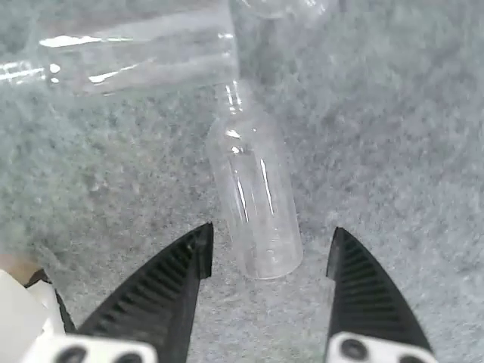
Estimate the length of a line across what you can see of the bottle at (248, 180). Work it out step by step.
True size ≈ 4.7 cm
Opposite edges: (218, 188), (288, 171)
Size in the image = sqrt((288 - 218)^2 + (188 - 171)^2) = 72 px
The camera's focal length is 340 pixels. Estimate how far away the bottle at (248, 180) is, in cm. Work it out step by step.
Distance = focal length * true size / size in the image = 340 * 4.7 / 72 = 22.2 cm
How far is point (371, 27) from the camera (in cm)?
20.0
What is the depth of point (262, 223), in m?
0.24
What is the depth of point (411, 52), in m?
0.21
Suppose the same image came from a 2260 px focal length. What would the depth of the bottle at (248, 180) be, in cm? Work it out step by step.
Distance = focal length * true size / size in the image = 2260 * 4.7 / 72 = 147.5 cm
